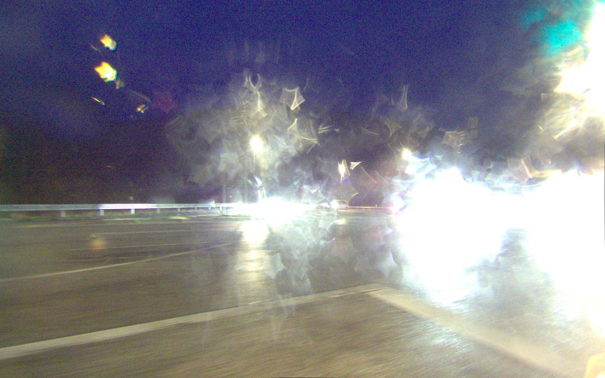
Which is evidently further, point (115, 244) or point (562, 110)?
point (562, 110)

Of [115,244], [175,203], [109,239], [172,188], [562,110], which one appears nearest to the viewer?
[115,244]

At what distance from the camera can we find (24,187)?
19387 mm

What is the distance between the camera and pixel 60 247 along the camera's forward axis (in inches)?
292

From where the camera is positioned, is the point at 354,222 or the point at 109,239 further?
the point at 354,222

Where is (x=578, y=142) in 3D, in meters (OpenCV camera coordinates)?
(13.18, -2.24, 14.95)

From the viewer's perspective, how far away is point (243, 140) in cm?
1881

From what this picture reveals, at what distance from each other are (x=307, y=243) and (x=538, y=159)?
14.2m

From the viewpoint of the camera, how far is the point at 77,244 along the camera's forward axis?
7808 mm

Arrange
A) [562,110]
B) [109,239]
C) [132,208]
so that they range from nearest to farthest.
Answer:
1. [109,239]
2. [562,110]
3. [132,208]

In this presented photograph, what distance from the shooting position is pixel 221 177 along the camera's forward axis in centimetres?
1859

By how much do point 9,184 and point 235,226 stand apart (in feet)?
56.8

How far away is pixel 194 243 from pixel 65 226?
639 cm

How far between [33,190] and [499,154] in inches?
1125

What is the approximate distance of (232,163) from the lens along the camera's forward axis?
18755mm

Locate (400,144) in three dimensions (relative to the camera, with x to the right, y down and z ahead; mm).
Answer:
(10263, -4852, 33400)

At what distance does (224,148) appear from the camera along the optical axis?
18611mm

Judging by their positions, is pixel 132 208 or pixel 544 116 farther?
pixel 132 208

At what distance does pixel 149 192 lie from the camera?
27623 millimetres

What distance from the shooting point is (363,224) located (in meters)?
14.8

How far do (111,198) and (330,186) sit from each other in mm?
16345

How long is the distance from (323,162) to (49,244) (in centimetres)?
1873

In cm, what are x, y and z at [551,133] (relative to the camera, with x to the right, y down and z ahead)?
(1235, -281, 1555)
